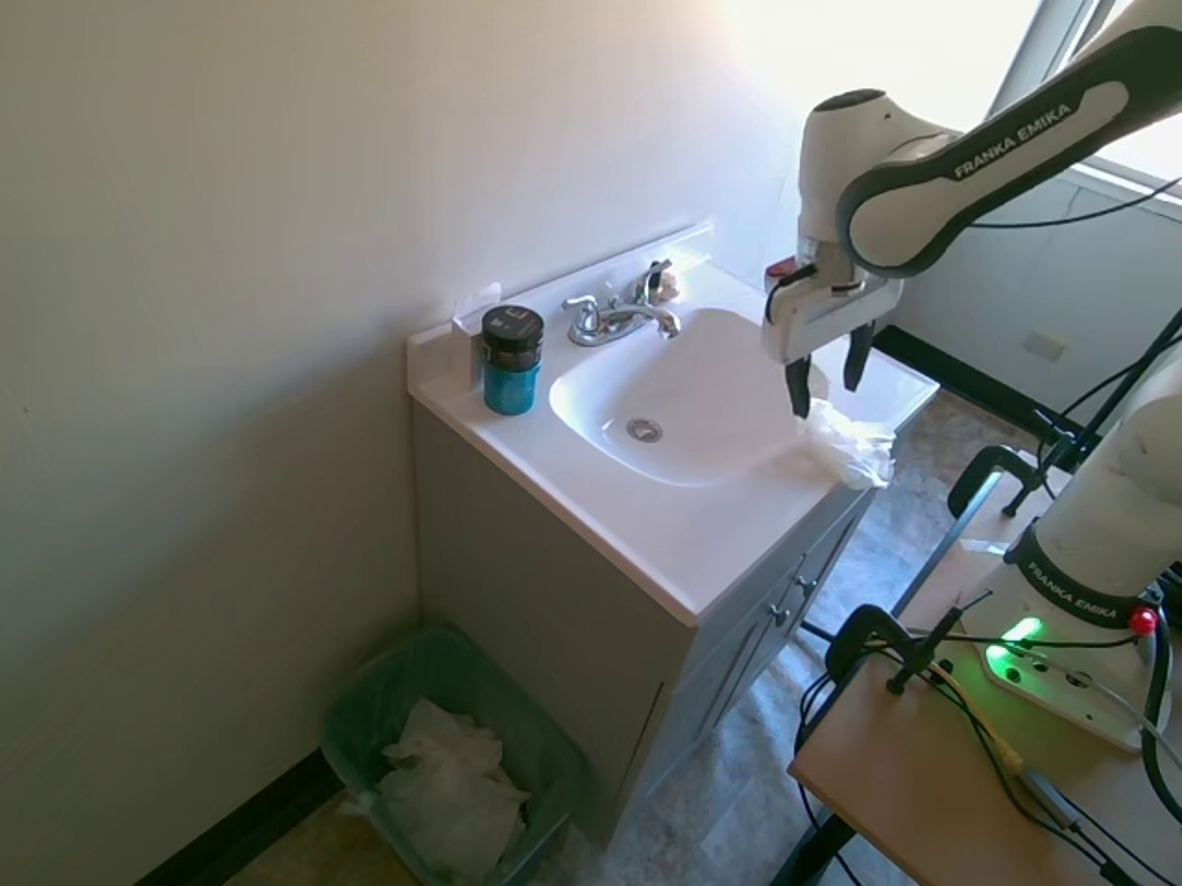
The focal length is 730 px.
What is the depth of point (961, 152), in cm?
56.3
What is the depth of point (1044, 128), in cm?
52.8
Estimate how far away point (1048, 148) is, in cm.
53.4
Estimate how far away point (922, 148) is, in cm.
63.5
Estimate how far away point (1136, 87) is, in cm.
49.3
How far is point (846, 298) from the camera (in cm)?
80.3
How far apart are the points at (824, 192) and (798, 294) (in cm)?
10.3
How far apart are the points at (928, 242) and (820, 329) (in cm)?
20.1
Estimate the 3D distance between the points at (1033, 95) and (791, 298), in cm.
27.4
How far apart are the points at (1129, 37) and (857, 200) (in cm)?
19.8
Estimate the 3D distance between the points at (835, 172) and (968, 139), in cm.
15.0
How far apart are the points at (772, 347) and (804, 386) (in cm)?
8.4
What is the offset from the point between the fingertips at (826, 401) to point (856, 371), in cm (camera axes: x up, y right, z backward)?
3.5, 3.4, 0.6
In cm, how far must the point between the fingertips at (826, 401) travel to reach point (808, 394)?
5.9
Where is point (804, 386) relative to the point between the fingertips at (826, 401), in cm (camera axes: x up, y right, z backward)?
1.4, -4.3, 5.6
